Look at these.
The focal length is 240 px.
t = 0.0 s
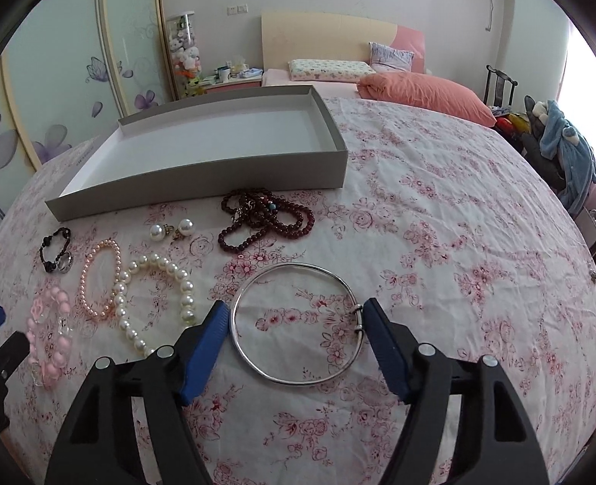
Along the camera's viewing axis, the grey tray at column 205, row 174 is 16.0 cm out.
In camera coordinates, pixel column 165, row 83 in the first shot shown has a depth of 150.8 cm.
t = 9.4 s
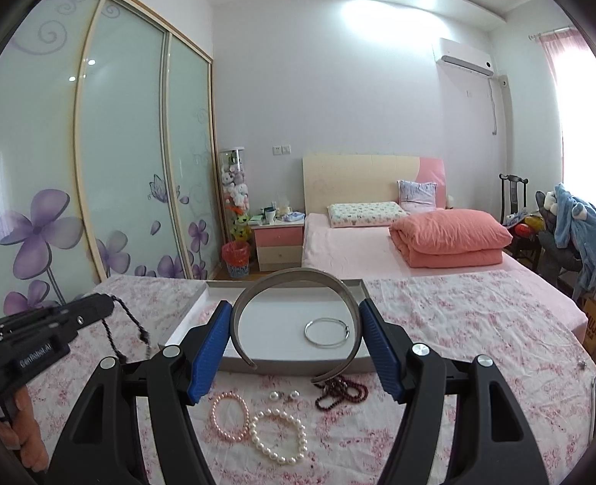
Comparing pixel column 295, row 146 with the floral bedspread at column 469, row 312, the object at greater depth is pixel column 295, row 146.
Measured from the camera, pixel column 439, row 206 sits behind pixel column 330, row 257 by 70.8 cm.
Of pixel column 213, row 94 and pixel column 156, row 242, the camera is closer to pixel column 156, row 242.
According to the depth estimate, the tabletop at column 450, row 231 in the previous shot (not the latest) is 15.6 cm from the camera.
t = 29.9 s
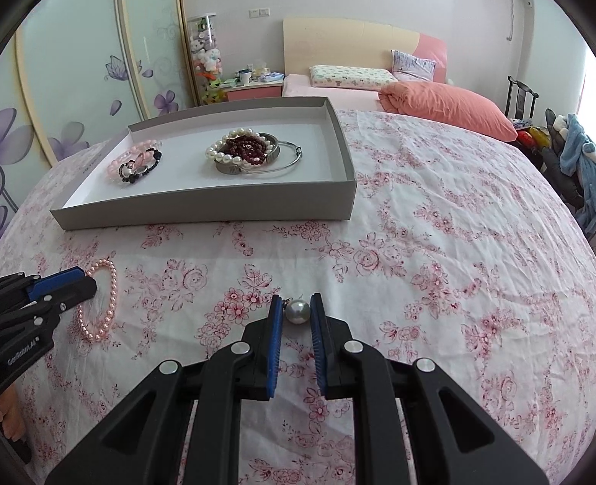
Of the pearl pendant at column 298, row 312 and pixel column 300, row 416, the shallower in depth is pixel column 300, row 416.
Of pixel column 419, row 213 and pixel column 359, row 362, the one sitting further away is pixel column 419, row 213.
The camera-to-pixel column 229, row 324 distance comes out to 12.2 cm.
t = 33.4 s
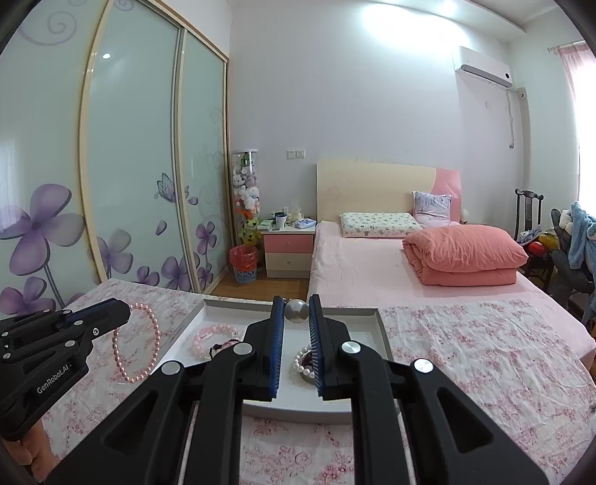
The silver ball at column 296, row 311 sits 12.0 cm from the camera.
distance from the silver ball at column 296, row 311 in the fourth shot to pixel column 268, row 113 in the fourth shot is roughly 234.1 cm
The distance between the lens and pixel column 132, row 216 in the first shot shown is 16.9 cm.
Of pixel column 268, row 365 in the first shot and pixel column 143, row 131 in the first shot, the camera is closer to pixel column 268, row 365 in the first shot.
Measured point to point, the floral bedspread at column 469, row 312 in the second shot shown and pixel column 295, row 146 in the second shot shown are 214.3 cm apart.
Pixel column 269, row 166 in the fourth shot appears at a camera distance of 221.4 cm.
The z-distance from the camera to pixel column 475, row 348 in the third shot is 10.2 cm.
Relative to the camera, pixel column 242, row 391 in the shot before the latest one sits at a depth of 6.3 cm.
